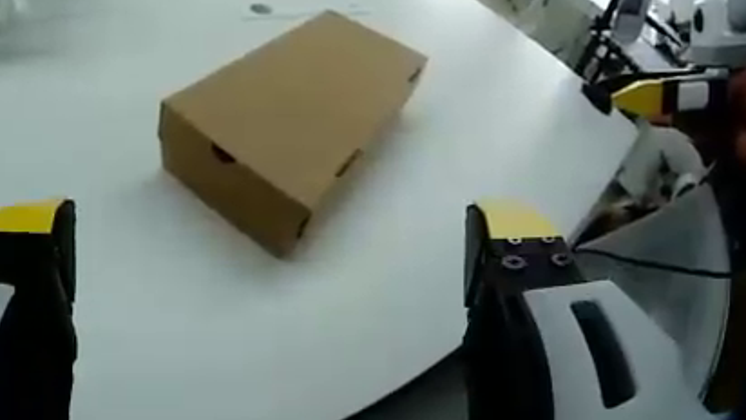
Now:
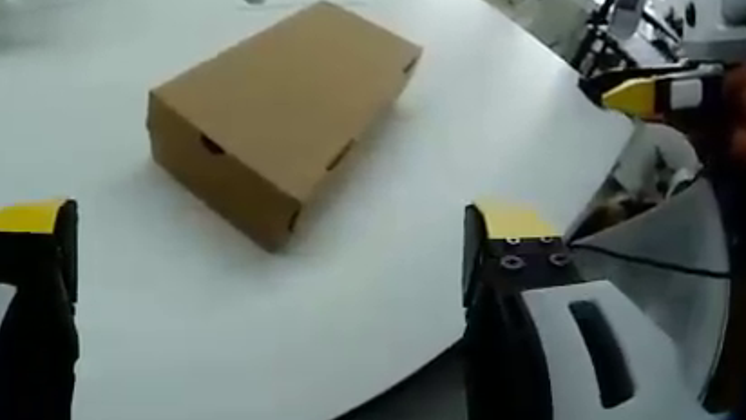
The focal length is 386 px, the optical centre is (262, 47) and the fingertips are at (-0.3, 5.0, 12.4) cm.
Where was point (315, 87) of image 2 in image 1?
[323, 97]
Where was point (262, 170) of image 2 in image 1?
[273, 178]
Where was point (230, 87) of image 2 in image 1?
[239, 97]
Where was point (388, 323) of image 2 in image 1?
[391, 328]
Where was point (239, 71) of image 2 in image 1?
[248, 81]
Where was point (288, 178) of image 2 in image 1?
[298, 185]
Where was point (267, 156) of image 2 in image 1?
[277, 164]
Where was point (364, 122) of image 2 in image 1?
[370, 131]
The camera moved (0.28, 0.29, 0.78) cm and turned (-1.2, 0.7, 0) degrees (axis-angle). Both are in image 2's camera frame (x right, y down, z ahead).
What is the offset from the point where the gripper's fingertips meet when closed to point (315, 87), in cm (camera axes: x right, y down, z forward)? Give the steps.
In image 1: (323, 97)
Lens distortion: small
Without the rotation = (323, 97) rotated by (1.2, -0.7, 0) degrees = (318, 89)
Disparity in x = 318 - 315 = 3 px, too small to triangulate
Depth by eye ≈ 35.8 cm
Right of the camera = (x - centre x) × depth / focal length = (315 - 262) × 35.8 / 386 = 4.9 cm
Down from the camera = (y - centre y) × depth / focal length = (87 - 47) × 35.8 / 386 = 3.7 cm
From the fingertips = (right, down, depth) - fingertips = (4.9, 3.7, 35.8) - (-0.3, 5.0, 12.4) = (5.2, -1.3, 23.4) cm
Would closing now pinch that exact spot? no
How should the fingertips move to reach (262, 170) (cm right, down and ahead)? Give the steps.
In image 1: (273, 178)
Lens distortion: small
Without the rotation = (273, 178) rotated by (1.2, -0.7, 0) degrees = (268, 169)
Disparity in x = 268 - 262 = 6 px, too small to triangulate
Depth by eye ≈ 26.7 cm
Right of the camera ≈ 0.0 cm
Down from the camera ≈ 8.8 cm
From the fingertips = (right, down, depth) - fingertips = (0.0, 8.8, 26.7) - (-0.3, 5.0, 12.4) = (0.3, 3.8, 14.3) cm
Would closing now pinch that exact spot? no
